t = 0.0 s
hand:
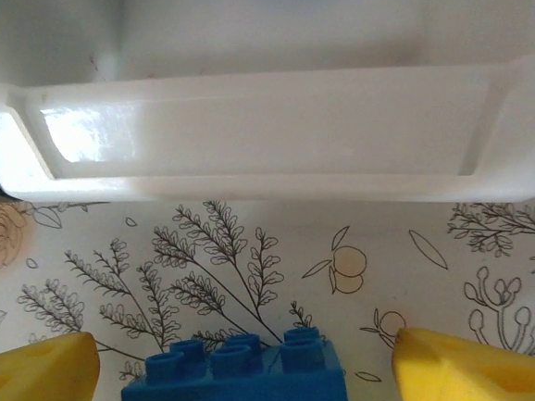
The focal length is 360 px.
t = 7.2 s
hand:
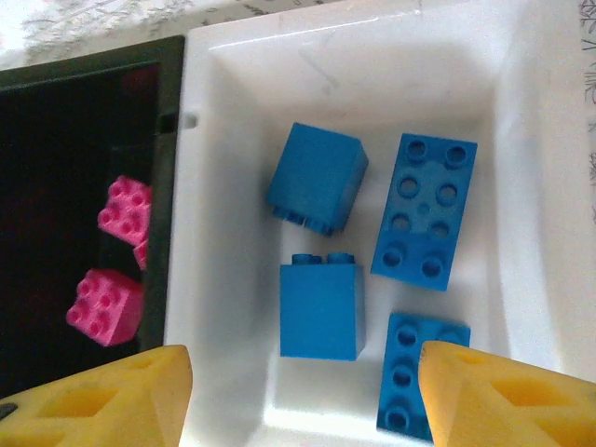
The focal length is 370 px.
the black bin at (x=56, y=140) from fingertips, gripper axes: 13.5 cm left / 2.9 cm up / 13.1 cm forward
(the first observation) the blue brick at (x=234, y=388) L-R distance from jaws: 0.3 cm left
